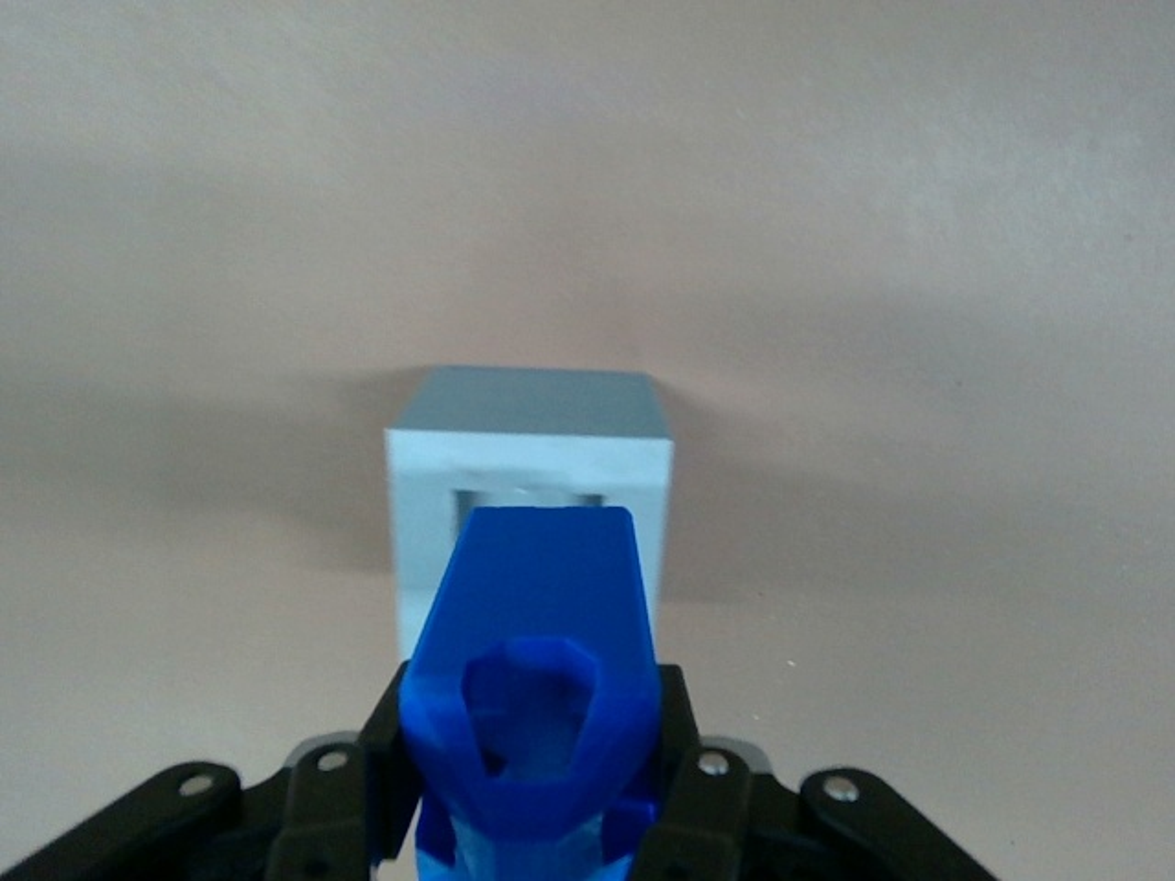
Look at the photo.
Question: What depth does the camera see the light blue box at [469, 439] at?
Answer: 22.0cm.

